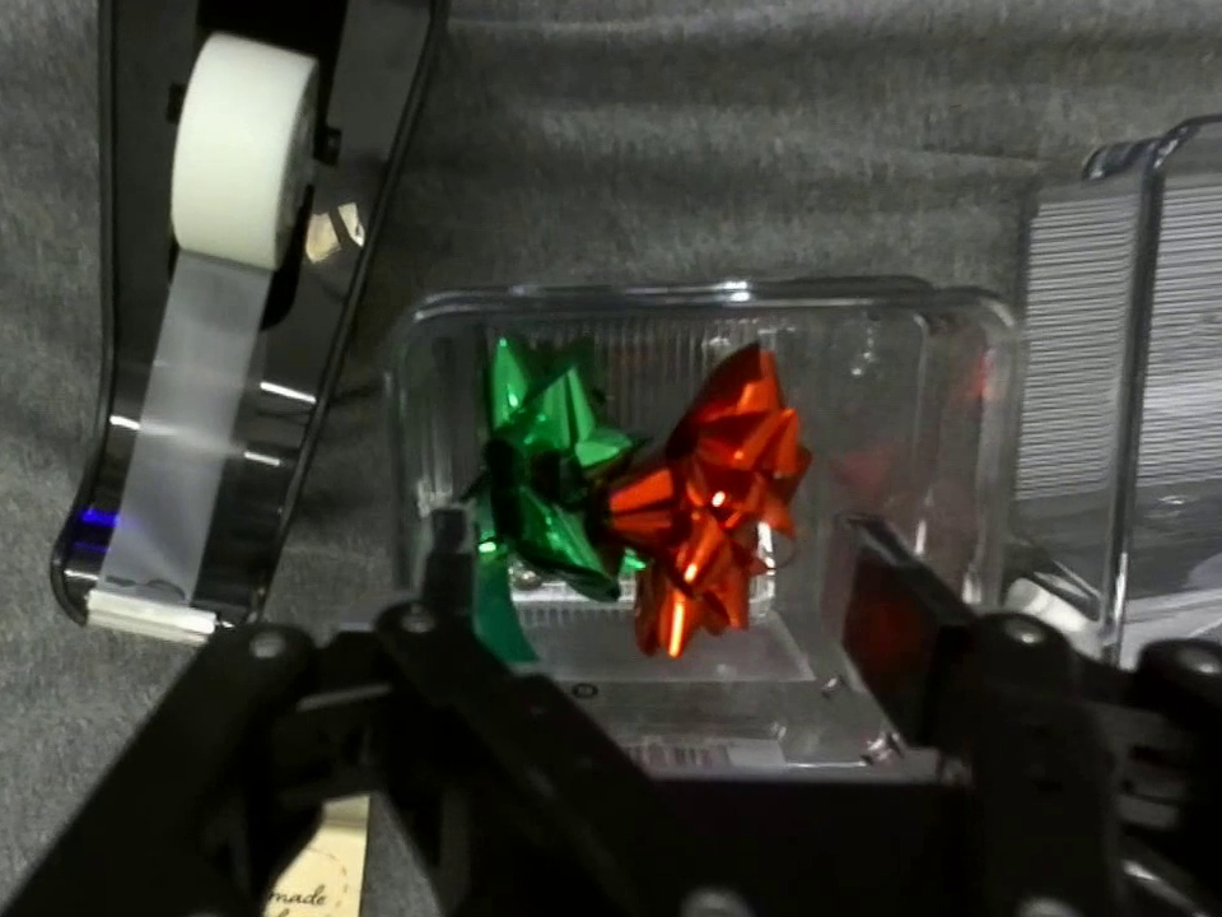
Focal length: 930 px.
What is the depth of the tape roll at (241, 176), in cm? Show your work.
Real size ≈ 2.6 cm
Opposite edges: (177, 136), (312, 167)
Size in pixels = √((312 - 177)² + (167 - 136)²) = 139 px
Distance from the camera = focal length × real size / size in pixels = 930 × 2.6 / 139 = 17.4 cm
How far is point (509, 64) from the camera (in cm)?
22.7
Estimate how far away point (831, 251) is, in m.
0.243
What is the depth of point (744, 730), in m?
0.203
